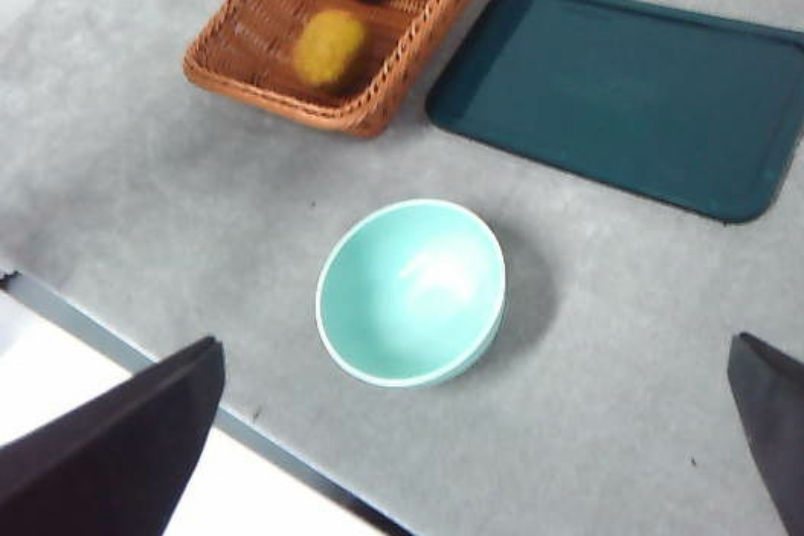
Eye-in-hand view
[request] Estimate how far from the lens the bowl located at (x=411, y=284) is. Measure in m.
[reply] It's about 0.473 metres away.
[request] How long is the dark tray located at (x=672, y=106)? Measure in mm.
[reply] Approximately 268 millimetres.
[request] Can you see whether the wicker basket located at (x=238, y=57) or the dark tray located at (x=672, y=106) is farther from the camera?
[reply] The more distant is the wicker basket.
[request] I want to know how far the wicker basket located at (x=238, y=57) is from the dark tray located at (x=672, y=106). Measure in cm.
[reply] approx 36.5 centimetres
